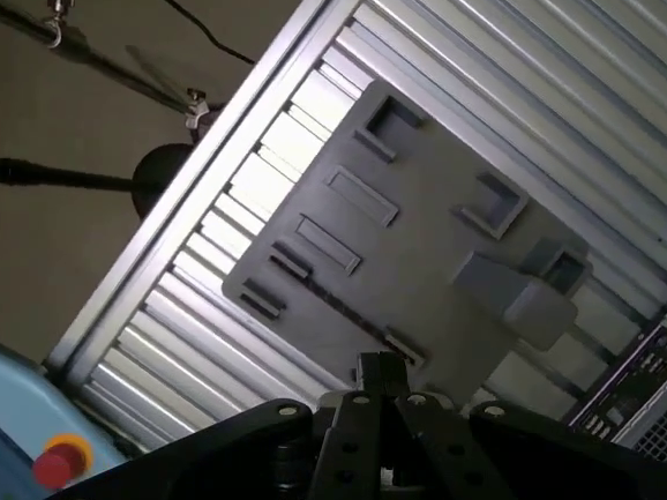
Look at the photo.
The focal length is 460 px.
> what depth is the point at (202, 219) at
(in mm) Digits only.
365
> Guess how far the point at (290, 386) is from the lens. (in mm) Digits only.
376
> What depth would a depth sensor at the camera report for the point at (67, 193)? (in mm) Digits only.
1153
